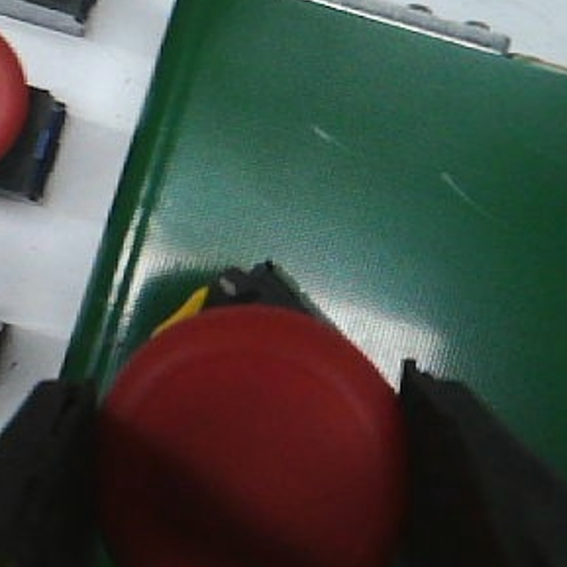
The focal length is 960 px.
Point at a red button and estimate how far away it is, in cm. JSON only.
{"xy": [252, 465], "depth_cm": 11.1}
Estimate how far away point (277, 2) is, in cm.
22.5
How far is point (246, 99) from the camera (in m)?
0.223
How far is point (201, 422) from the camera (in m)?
0.112
